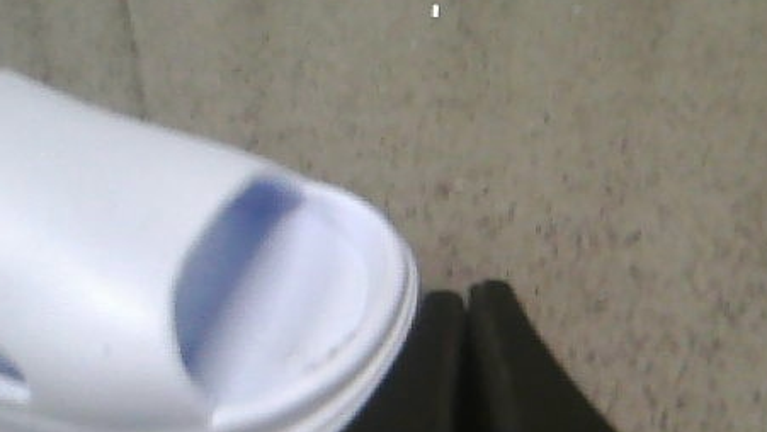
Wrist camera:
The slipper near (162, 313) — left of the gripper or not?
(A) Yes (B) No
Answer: A
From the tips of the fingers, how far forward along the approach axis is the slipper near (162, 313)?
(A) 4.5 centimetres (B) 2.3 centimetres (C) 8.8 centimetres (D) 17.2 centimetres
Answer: A
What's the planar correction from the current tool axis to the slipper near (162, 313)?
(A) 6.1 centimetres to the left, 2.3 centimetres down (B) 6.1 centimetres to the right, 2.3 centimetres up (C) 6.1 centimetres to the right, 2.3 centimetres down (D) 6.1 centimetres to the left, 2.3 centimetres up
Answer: A
